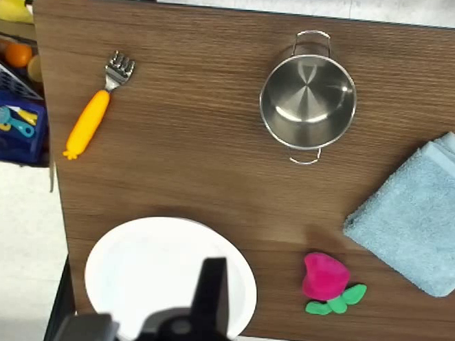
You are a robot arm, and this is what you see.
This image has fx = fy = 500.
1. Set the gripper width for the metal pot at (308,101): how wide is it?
10.0 centimeters
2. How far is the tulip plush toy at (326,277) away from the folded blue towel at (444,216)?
16.6 centimeters
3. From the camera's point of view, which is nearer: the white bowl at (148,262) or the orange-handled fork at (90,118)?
The orange-handled fork
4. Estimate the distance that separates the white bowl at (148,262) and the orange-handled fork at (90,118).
19.9 centimeters
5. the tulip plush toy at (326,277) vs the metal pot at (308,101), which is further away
The tulip plush toy
